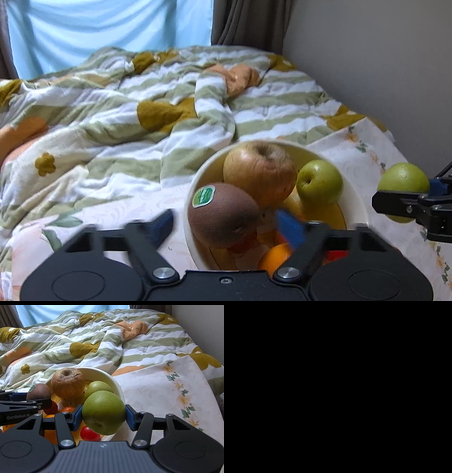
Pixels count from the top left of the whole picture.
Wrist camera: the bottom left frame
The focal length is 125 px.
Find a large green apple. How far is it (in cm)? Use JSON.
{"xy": [103, 412], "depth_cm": 11.0}
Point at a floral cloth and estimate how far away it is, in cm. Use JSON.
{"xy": [160, 388], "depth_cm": 26.2}
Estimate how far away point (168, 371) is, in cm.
29.3
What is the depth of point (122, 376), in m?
0.32
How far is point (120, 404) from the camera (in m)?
0.12
